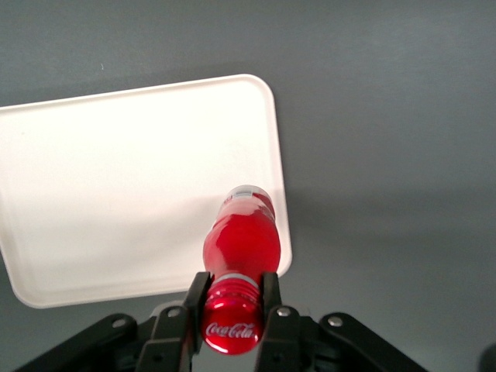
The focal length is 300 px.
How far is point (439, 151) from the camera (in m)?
0.396
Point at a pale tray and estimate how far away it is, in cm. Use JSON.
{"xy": [117, 187], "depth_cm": 39.3}
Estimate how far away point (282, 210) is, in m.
0.400
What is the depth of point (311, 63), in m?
0.374
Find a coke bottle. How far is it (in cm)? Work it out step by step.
Location: (241, 241)
Endpoints: (205, 269), (276, 271)
Span in the image = √((276 − 205)² + (271 − 269)²) = 71 px
Actual span ≈ 4.2 cm
Depth = focal length × actual span ÷ span in the image = 300 × 4.2 ÷ 71 = 17.7 cm
